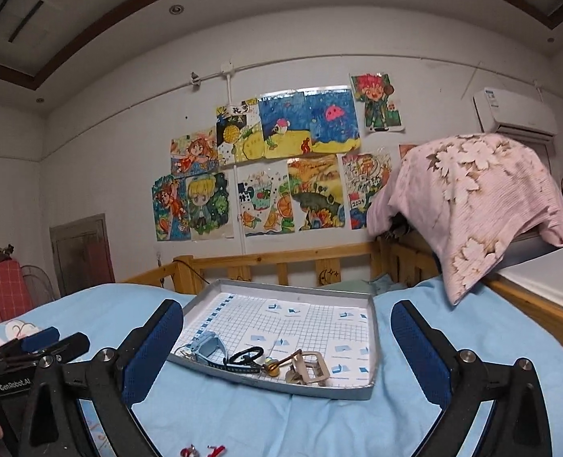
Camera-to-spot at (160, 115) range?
~1.296 metres
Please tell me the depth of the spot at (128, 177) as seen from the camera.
~1.354 metres
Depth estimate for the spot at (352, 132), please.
~1.161 metres
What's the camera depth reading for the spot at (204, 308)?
~0.490 metres
